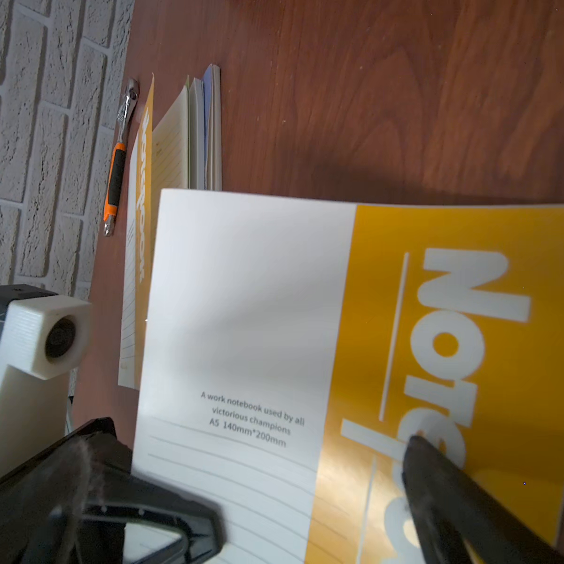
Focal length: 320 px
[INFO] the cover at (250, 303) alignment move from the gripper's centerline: Right: 0 millimeters / up: 25 millimeters.
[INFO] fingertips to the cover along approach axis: 42 millimeters.
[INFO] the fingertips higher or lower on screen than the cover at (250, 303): Lower.
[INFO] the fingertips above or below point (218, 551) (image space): Above.
